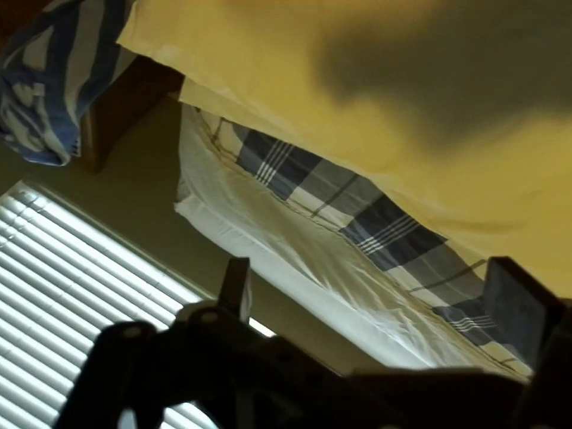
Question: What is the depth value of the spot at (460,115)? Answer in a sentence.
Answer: The camera is 0.31m from the spot at (460,115).

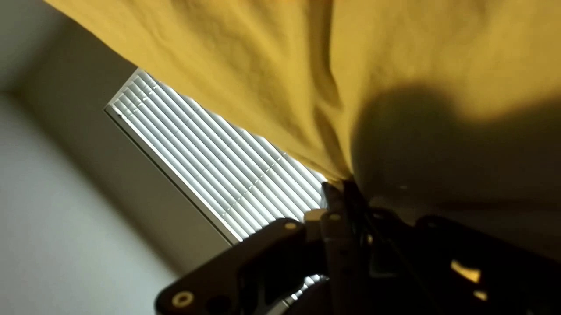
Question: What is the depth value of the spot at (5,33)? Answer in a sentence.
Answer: The camera is 1.48m from the spot at (5,33).

